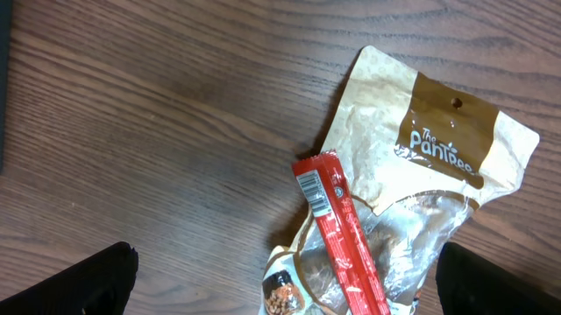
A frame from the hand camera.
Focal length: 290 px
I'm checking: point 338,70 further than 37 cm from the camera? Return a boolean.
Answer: false
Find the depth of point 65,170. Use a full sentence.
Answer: Seen from the camera, point 65,170 lies at a depth of 22.3 cm.
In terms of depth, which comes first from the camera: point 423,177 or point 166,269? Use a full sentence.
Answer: Looking at point 423,177 and point 166,269, the camera sits closer to point 423,177.
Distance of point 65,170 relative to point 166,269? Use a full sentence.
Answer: distance from point 166,269 to point 65,170 is roughly 11.6 cm
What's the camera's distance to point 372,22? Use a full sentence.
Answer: The z-distance from the camera to point 372,22 is 19.2 cm.
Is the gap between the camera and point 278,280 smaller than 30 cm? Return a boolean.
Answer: true
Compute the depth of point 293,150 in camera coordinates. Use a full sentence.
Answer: The depth of point 293,150 is 21.7 cm.
